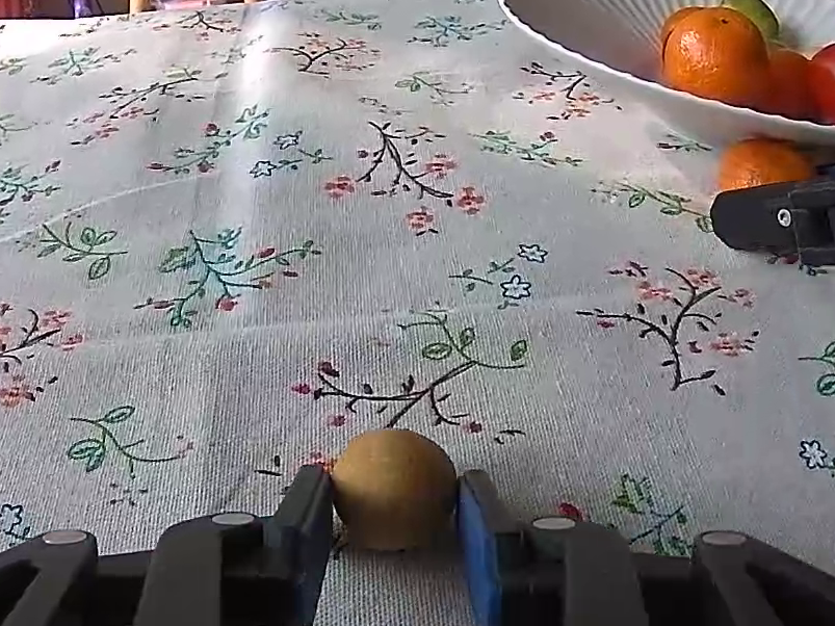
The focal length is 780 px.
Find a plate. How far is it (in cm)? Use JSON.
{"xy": [597, 8], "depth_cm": 33.4}
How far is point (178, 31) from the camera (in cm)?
38.7
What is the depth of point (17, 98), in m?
0.340
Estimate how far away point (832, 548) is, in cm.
15.0
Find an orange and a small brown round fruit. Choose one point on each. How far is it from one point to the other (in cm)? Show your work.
Orange: at (712, 47), depth ≈ 24.3 cm
Small brown round fruit: at (394, 478), depth ≈ 14.0 cm
Difference in the image plane ≈ 16.6 cm
Depth difference = 24.3 − 14.0 = 10.3 cm
Straight-line distance = √(difference in the image plane² + depth difference²) = √(16.6² + 10.3²) = 19.5 cm
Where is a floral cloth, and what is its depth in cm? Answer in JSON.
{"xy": [129, 277], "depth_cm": 23.0}
